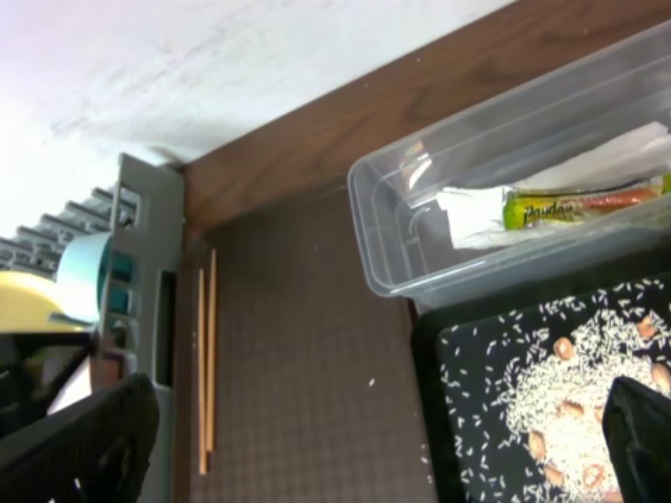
Estimate the extra distance from the camera to point (x=171, y=452) compared with point (x=649, y=333). Along the viewing axis, point (x=171, y=452) lies beyond point (x=649, y=333) by 19.3 cm.
So which is further, point (x=585, y=438) or point (x=284, y=458)? Of point (x=585, y=438) and point (x=284, y=458), the more distant from the viewpoint is point (x=284, y=458).
Say the depth of point (x=481, y=99). The image puts point (x=481, y=99) at a depth of 47.8 cm.
